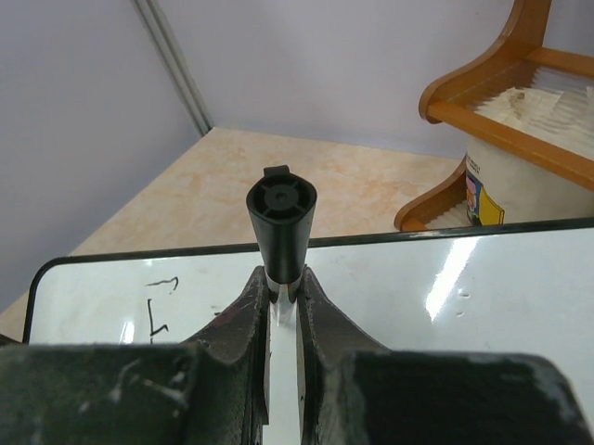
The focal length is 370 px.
Is it the case that the spot at 411,300 lies farther from the camera than the spot at 35,151? Yes or no? -> No.
Is it the case that the spot at 38,333 lies farther from the camera than the spot at 276,74? Yes or no? -> No.
Is it the case that the spot at 418,56 lies farther from the camera than the spot at 334,164? Yes or no? -> No.
